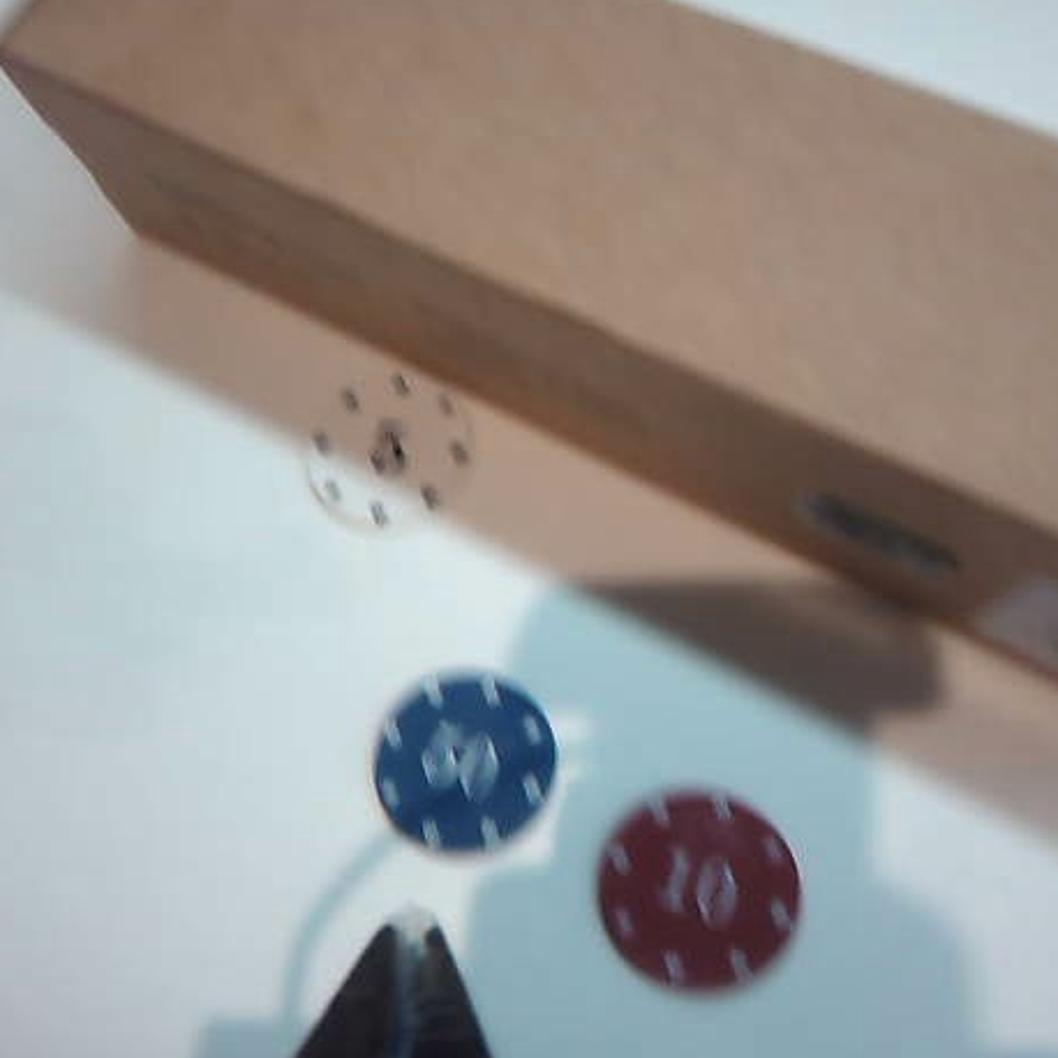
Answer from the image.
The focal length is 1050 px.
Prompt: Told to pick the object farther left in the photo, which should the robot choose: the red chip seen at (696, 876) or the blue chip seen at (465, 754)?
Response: the blue chip

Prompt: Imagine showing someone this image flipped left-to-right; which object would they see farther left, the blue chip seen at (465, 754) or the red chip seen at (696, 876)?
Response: the red chip

